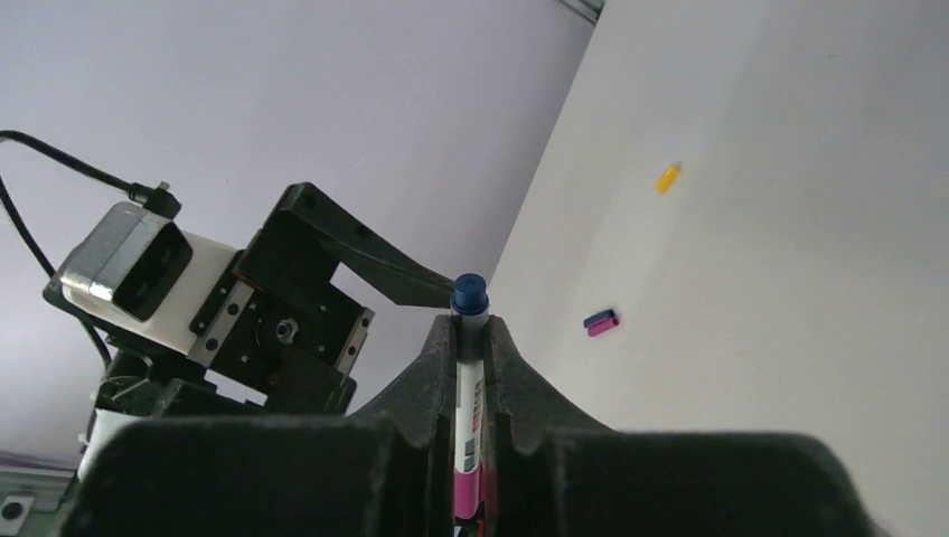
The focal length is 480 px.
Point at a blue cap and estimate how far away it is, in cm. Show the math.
Pixel: (469, 297)
Endpoints: (470, 273), (470, 314)
Apparent span = 314 − 273 = 41 px
Real span ≈ 1.1 cm
Depth = focal length × real span / apparent span = 480 × 1.1 / 41 = 12.9 cm
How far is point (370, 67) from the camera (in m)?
0.76
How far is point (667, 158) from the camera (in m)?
0.55
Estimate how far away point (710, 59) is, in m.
0.54
